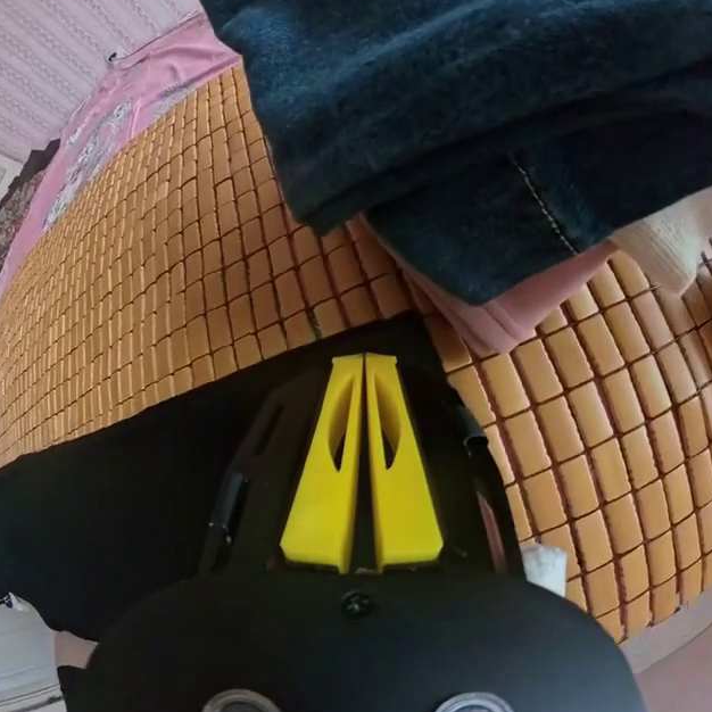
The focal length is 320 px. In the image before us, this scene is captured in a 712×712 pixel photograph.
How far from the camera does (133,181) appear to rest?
0.295 meters

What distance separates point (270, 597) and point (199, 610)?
0.044 feet

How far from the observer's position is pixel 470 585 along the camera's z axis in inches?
1.76

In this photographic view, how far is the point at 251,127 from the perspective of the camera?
25.4 centimetres

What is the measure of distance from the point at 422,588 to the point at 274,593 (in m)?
0.025

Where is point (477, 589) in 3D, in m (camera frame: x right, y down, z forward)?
(0.021, 0.040, 0.044)

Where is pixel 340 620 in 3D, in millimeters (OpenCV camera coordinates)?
(-3, 43, 41)

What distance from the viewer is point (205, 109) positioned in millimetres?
261

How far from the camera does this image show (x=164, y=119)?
285 mm

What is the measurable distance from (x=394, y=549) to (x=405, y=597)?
0.046 feet

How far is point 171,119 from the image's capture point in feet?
0.915

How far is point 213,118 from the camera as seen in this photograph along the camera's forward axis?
25.8cm

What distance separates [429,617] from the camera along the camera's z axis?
4.1 centimetres

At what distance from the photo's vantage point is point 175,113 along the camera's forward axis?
27.8 centimetres

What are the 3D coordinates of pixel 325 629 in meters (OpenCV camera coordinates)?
(-0.005, 0.044, 0.040)
